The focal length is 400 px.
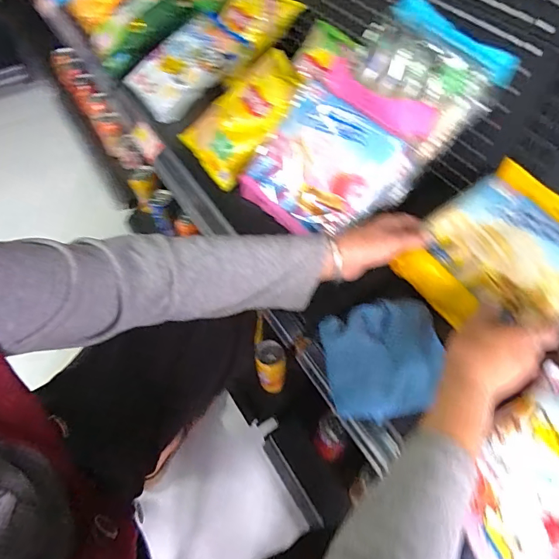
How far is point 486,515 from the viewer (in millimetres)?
379

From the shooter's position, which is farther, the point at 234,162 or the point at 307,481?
the point at 307,481

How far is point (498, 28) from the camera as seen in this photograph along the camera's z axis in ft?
1.579

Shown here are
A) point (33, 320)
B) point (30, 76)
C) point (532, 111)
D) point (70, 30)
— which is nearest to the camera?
point (33, 320)

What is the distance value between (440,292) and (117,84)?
2.541 ft

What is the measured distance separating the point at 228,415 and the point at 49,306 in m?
0.585

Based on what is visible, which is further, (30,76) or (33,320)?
(30,76)

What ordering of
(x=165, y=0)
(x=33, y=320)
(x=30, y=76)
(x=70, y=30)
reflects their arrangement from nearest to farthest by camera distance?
(x=33, y=320) < (x=165, y=0) < (x=70, y=30) < (x=30, y=76)

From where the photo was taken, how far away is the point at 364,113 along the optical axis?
529mm

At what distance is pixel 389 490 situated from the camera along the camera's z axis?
31.3cm

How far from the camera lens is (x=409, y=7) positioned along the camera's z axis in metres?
0.540

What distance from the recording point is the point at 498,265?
1.628 feet

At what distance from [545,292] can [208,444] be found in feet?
2.200

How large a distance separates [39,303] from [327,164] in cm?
37.5

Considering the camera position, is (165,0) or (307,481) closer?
(307,481)

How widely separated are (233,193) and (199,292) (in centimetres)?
26.9

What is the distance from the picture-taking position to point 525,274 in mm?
482

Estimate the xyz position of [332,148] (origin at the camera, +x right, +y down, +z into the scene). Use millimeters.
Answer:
(71, -174, 530)

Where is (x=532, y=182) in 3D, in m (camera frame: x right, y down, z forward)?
(0.337, -0.129, 0.530)

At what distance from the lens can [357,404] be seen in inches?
17.97

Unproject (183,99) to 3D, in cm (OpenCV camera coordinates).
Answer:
(-17.6, -33.0, 72.8)

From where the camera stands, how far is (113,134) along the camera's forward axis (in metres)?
1.063

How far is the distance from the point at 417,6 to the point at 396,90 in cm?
11.1
